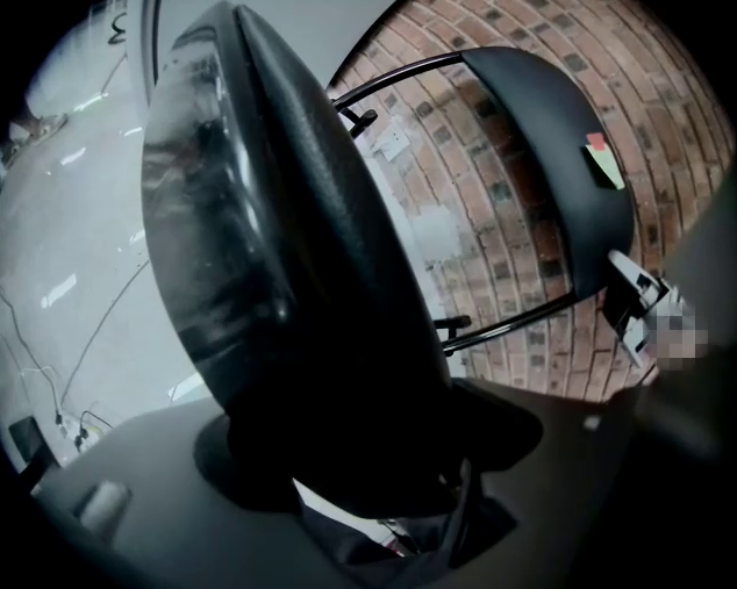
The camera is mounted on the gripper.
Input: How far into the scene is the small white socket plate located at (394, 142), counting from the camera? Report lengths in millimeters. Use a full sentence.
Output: Relative to the camera, the small white socket plate located at (394, 142) sits at a depth of 386 mm.
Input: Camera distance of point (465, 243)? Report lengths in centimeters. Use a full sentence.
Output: Point (465, 243) lies at roughly 38.8 cm from the camera.
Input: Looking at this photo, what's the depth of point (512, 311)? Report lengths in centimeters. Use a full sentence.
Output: Point (512, 311) sits 36.4 cm from the camera.
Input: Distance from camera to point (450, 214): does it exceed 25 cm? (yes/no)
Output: Yes.
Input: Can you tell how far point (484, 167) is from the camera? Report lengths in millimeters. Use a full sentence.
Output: The camera sees point (484, 167) at a depth of 282 mm.
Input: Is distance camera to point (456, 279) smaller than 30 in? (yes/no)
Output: Yes.
